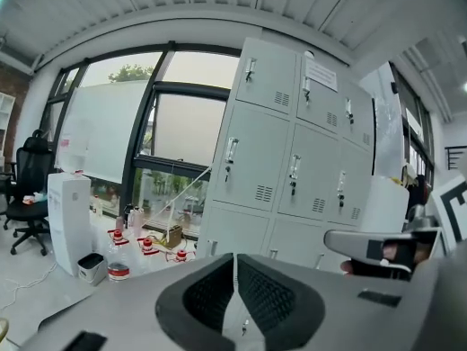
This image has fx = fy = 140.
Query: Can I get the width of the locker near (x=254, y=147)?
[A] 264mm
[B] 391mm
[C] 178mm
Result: [A]
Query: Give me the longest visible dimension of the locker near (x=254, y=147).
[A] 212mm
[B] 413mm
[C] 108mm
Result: [B]
